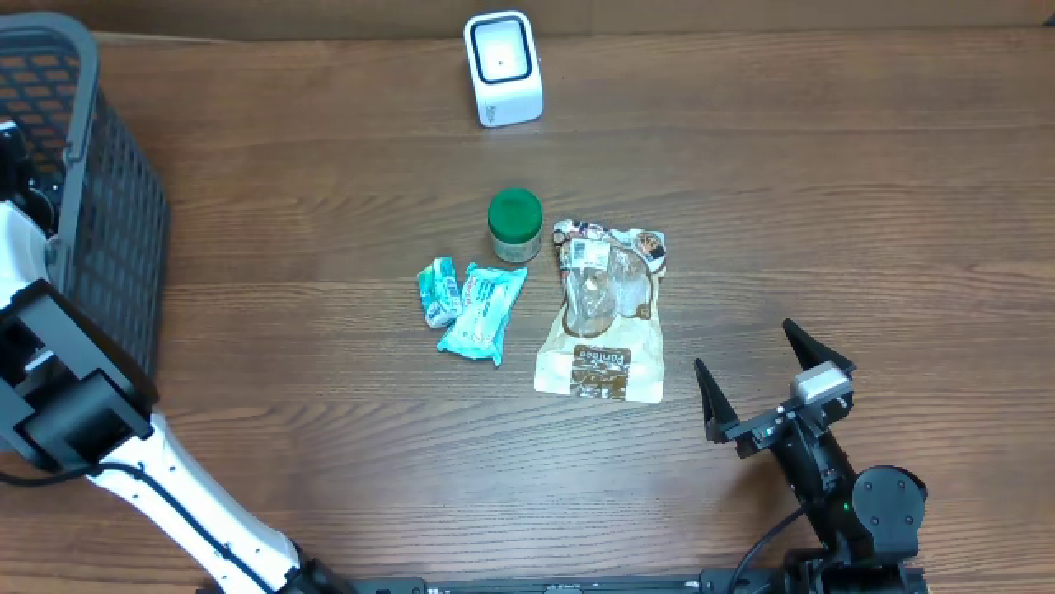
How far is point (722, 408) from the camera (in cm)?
69.2
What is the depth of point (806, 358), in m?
0.74
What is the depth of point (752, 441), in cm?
67.4
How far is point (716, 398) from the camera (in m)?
0.70
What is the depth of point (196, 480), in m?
0.62
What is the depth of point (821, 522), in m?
0.66
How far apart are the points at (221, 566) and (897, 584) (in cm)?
57.1
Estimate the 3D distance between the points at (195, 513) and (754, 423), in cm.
48.6
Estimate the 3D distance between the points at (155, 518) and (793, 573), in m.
0.56
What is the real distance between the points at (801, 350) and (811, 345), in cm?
3.0
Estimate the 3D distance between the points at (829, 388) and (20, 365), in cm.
69.1
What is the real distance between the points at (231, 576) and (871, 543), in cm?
52.6
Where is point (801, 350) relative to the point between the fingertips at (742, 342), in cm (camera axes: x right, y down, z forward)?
5.9, 0.8, 0.1
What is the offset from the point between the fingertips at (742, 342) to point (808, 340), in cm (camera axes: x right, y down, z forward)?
5.6, -0.3, -2.4
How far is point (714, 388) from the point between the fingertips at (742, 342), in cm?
6.4
